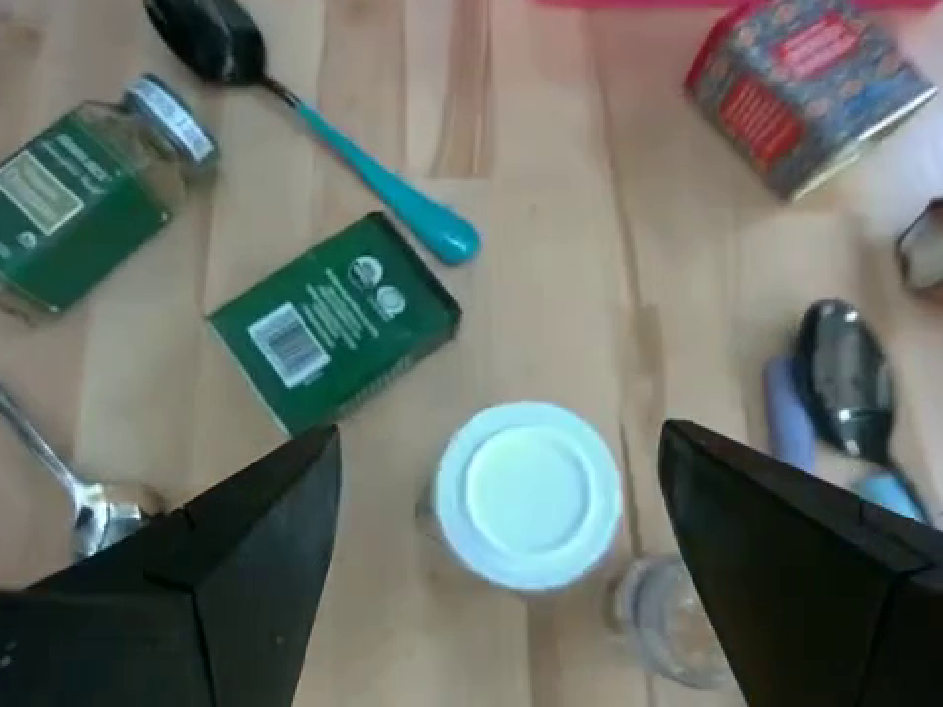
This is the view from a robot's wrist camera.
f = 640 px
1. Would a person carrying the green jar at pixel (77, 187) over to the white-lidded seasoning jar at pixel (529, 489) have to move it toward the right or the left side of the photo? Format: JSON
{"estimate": "right"}
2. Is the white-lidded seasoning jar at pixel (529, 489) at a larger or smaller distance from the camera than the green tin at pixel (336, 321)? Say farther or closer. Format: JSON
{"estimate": "closer"}
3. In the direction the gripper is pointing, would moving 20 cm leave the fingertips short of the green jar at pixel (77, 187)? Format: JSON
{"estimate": false}
